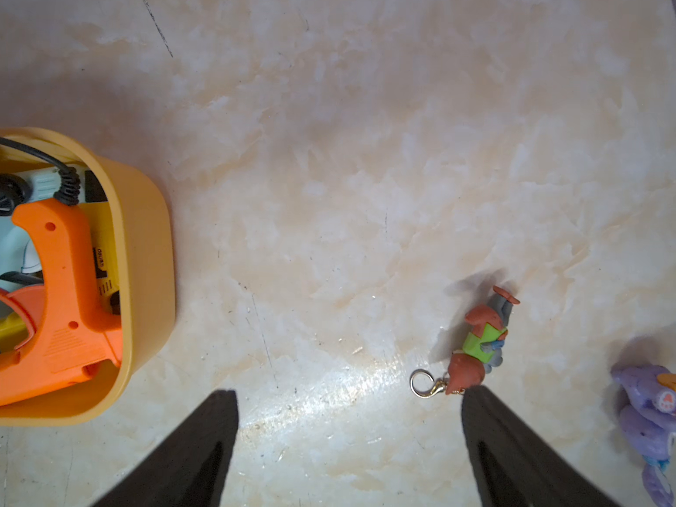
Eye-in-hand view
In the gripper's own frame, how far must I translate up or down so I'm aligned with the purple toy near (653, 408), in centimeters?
10.5 cm down
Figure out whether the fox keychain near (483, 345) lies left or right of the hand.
right
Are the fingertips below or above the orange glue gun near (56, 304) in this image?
below
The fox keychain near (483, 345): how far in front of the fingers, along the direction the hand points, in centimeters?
10.2 cm
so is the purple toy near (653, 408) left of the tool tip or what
no
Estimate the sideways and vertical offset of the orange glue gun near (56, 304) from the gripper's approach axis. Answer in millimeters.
177 mm to the left / 22 mm down
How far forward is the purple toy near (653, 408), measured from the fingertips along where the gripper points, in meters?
0.079 m
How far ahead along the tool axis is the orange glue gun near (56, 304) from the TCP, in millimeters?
80 mm
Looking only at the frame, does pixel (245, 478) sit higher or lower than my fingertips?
lower
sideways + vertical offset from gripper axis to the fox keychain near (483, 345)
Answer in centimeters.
10.1 cm to the right / 7.1 cm down
